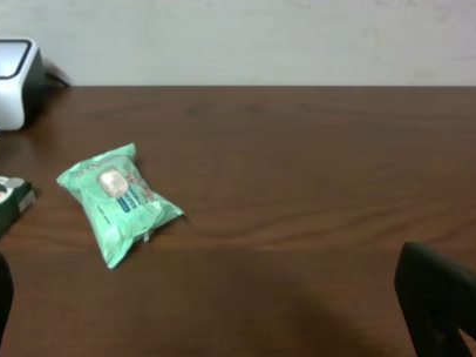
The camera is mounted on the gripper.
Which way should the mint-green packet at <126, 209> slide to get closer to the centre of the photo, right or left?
Right.
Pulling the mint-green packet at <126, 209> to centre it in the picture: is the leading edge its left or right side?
Right.
